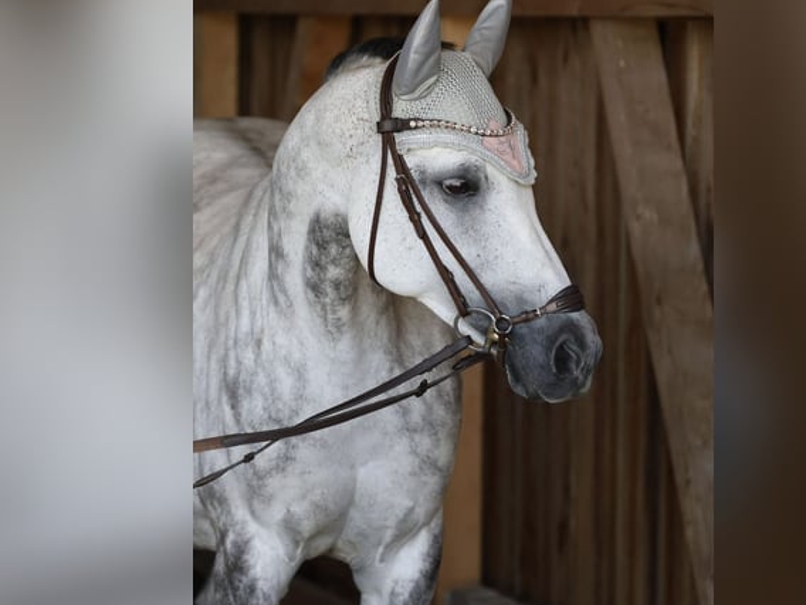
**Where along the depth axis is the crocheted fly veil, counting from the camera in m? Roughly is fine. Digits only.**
4.3

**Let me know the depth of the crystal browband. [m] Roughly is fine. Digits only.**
4.3

